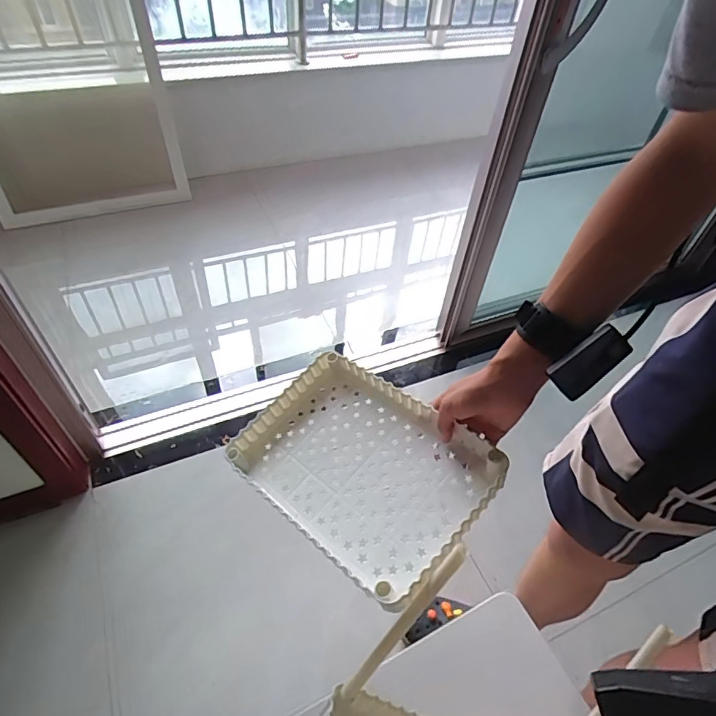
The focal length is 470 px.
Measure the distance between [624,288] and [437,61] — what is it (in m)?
2.43

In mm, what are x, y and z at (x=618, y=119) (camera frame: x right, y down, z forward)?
(659, -605, 1196)

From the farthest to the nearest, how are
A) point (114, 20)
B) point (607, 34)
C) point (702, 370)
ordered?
point (114, 20) → point (607, 34) → point (702, 370)

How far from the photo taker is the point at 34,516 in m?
1.13

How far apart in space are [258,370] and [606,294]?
1.20m

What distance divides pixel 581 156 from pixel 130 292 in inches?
91.47

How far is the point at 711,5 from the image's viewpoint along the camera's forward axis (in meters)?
0.27

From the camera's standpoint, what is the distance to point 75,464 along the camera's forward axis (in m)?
1.18

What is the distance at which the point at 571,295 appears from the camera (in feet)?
1.41

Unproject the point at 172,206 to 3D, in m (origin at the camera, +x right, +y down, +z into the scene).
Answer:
(-0.857, -0.699, 2.180)

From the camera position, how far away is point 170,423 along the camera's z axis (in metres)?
1.35

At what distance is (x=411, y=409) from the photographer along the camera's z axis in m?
0.59

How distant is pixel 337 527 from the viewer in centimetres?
51.5

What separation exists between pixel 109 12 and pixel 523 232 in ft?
6.76

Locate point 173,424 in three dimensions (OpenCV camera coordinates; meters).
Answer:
(-0.527, 0.191, 1.350)

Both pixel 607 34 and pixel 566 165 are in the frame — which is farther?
pixel 566 165

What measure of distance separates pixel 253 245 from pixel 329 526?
2363 millimetres

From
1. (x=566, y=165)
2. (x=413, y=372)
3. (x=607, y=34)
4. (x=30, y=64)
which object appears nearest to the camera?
(x=607, y=34)

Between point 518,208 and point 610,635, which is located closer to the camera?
point 610,635

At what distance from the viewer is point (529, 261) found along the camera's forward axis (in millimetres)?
1489

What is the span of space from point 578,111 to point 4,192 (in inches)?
84.85

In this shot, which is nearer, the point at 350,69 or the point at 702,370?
the point at 702,370

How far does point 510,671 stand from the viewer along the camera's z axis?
2.011 feet
